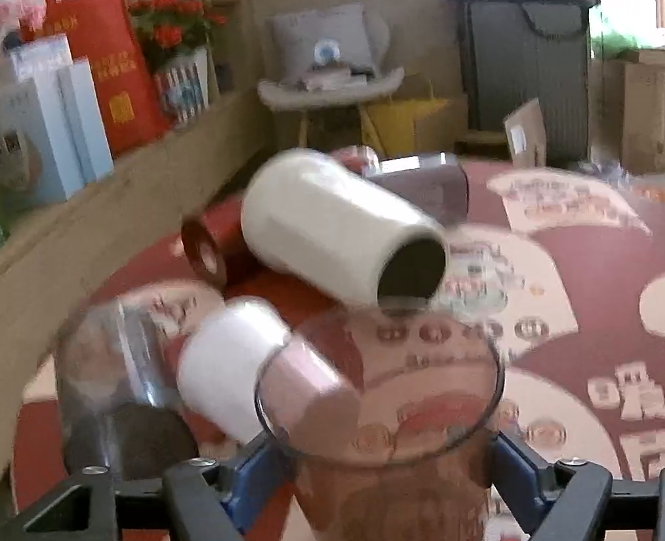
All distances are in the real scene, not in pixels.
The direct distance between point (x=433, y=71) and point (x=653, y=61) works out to 0.86 m.
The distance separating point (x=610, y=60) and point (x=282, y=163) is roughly 1.79 m.
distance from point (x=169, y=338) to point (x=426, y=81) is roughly 1.74 m
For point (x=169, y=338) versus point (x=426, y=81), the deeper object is point (x=426, y=81).
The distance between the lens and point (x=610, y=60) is 1.55 m.
